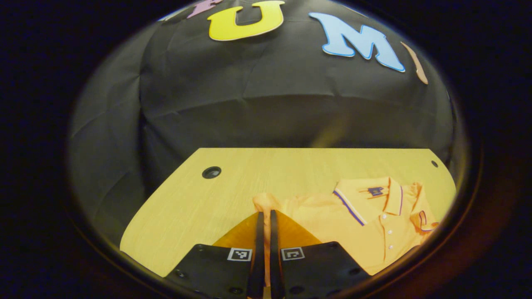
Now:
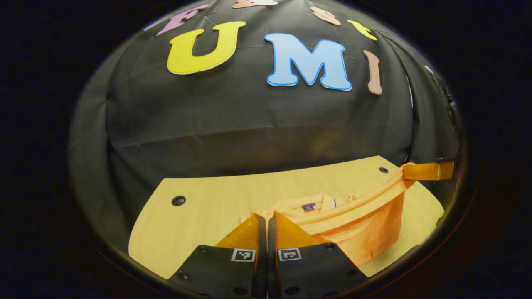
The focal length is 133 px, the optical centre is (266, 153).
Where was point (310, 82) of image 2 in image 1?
[366, 57]
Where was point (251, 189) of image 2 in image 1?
[306, 164]
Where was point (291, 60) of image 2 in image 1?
[342, 35]
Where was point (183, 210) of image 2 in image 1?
[214, 184]
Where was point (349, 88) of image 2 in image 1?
[403, 70]
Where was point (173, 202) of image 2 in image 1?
[205, 174]
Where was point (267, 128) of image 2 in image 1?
[326, 96]
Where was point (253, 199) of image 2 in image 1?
[309, 175]
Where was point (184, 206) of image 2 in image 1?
[218, 179]
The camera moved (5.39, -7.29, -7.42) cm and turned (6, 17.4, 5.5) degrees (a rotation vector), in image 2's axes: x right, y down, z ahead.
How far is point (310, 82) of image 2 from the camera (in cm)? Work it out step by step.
Same point in image 1: (366, 57)
Lens distortion: too large to triangulate
Depth ≈ 43.4 cm
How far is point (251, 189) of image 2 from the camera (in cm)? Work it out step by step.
Same point in image 1: (306, 164)
Lens distortion: too large to triangulate
Depth ≈ 41.7 cm
